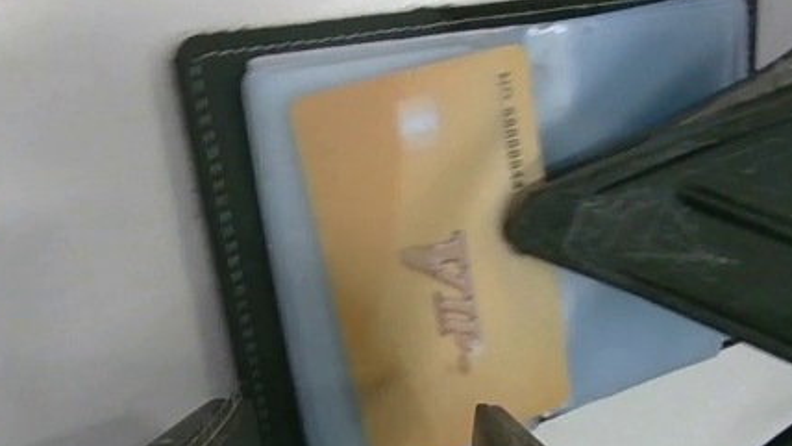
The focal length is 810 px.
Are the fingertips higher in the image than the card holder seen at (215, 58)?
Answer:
no
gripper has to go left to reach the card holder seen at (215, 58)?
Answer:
yes
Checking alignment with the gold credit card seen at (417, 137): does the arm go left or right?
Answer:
right
